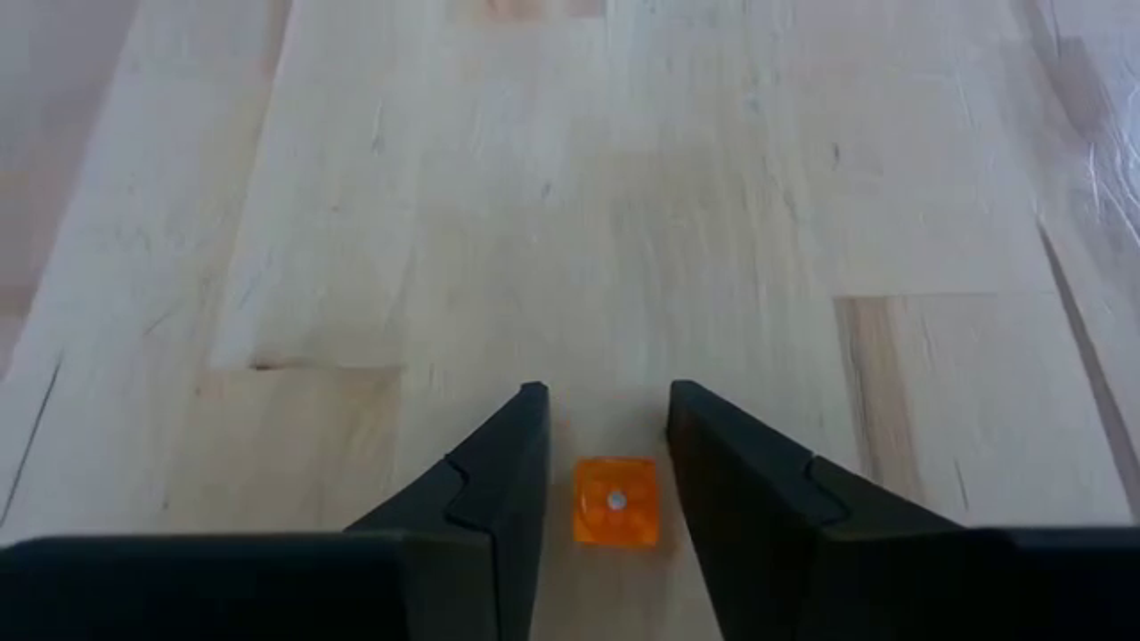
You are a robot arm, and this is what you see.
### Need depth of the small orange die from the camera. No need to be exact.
9 centimeters.

